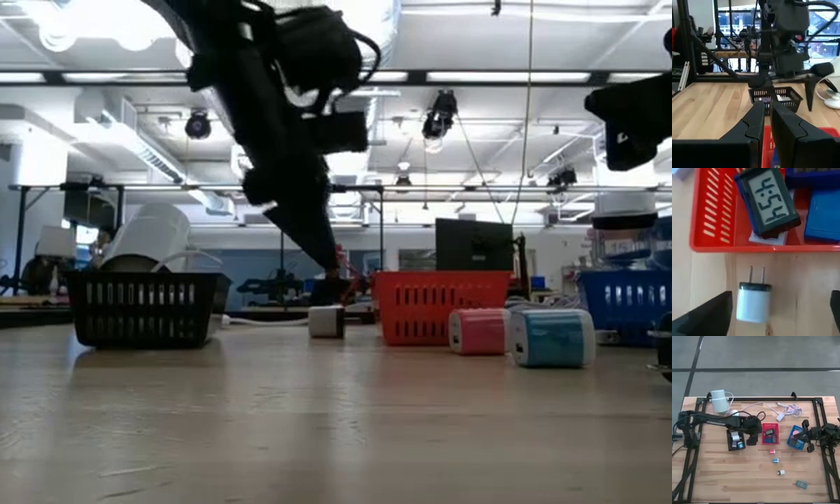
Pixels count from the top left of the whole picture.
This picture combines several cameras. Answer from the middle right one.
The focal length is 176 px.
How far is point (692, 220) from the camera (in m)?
0.143
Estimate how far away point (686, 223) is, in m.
0.210
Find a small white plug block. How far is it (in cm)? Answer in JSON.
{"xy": [753, 301], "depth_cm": 15.2}
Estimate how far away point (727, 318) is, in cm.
9.3
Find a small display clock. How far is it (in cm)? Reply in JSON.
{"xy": [767, 201], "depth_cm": 14.3}
